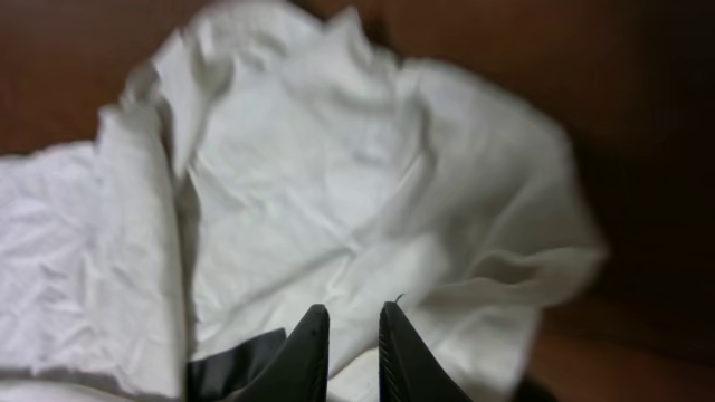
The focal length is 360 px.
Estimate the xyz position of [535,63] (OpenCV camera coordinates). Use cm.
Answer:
(7.6, -5.7, 15.0)

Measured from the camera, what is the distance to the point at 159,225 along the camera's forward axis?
20.9cm

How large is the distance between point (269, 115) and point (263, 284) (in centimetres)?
8.8

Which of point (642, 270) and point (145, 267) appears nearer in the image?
point (642, 270)

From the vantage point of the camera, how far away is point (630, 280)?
0.126m

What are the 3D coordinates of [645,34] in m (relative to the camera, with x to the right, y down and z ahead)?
(0.111, -0.063, 0.137)

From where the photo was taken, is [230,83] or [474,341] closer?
[474,341]

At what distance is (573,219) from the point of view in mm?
134

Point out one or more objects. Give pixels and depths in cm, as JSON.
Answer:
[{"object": "garment", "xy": [335, 190], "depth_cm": 17.4}]

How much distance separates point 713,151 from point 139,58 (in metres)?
0.306

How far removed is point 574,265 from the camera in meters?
0.126

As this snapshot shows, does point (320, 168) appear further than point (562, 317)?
Yes

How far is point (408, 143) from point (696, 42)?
110mm

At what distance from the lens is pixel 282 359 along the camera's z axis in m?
0.065

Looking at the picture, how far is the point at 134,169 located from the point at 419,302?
0.582 ft

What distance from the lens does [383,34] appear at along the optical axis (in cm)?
17.9

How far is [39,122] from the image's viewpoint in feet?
0.902

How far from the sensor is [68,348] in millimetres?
223
